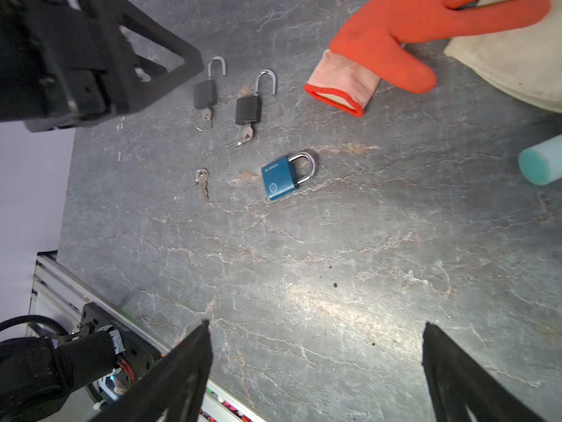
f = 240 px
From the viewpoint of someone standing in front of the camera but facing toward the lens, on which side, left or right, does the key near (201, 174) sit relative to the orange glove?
Right
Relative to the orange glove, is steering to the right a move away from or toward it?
Toward
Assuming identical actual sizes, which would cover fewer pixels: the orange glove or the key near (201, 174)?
The key
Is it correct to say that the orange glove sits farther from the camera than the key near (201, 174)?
No
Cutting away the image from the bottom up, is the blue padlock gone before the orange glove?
Yes
